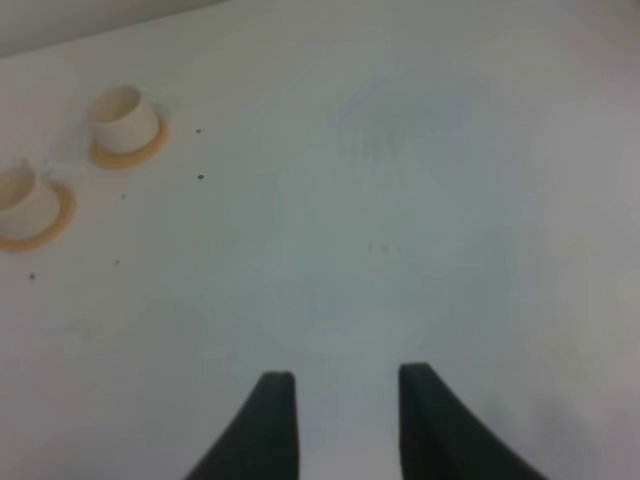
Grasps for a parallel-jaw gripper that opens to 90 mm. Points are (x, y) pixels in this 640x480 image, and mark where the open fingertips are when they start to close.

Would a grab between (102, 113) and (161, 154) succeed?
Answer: Yes

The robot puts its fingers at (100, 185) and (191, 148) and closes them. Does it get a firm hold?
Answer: No

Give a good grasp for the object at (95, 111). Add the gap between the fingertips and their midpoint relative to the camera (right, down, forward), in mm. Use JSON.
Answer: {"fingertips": [[87, 152], [173, 117]], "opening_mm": 68, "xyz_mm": [-140, -82, 455]}

